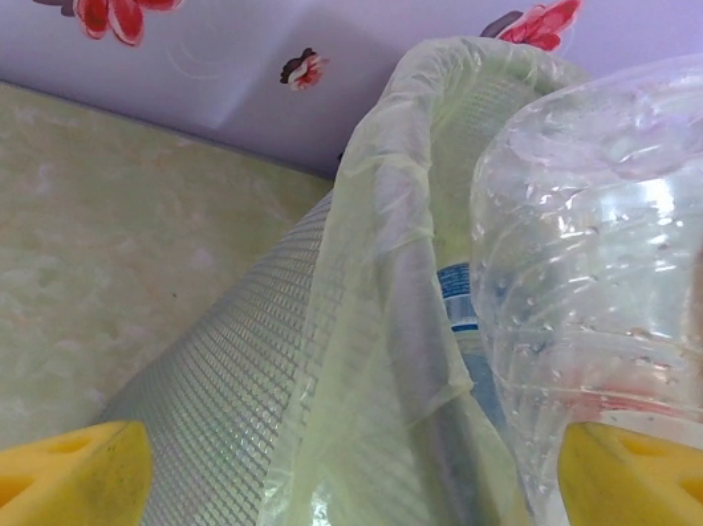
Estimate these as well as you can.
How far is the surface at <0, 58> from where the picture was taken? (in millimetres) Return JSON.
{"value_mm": 356}
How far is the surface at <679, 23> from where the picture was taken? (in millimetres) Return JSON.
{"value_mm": 509}
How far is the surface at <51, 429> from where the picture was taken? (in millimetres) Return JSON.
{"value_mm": 287}
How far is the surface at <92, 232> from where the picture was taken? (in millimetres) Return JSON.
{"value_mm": 354}
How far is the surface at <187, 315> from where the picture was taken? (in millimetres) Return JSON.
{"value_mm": 376}
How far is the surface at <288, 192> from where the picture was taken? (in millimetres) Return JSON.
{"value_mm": 508}
